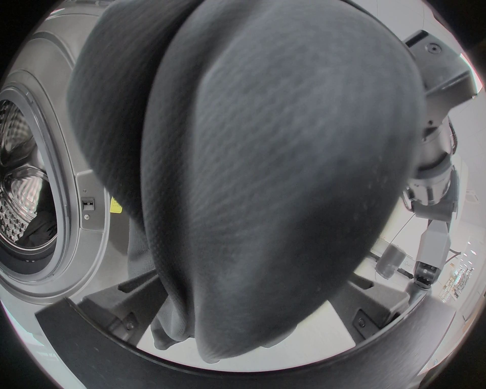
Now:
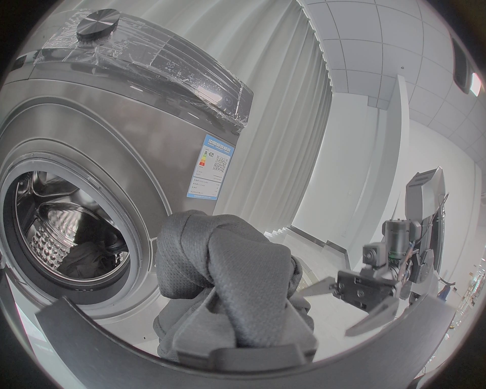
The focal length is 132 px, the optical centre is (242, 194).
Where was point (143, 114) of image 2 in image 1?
out of view
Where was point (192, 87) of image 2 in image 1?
out of view
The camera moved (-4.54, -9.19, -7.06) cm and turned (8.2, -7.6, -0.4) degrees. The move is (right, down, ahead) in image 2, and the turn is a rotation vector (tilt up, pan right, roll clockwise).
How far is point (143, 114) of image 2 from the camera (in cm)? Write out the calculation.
Same point in image 1: out of view, so can't triangulate
Depth by eye ≈ 12.5 cm
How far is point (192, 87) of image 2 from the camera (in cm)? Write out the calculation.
Same point in image 1: out of view, so can't triangulate
Depth by eye ≈ 14.5 cm
